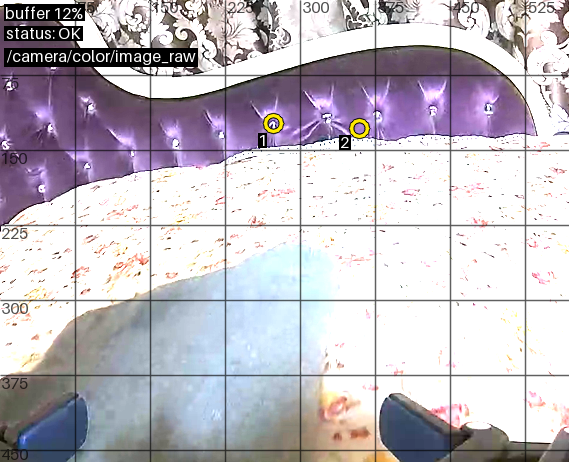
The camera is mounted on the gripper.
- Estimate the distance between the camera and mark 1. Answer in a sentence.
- It's about 29.7 inches away.
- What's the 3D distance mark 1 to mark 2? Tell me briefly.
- About 5.7 inches.
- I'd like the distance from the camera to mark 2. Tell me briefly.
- 28.6 inches, roughly.
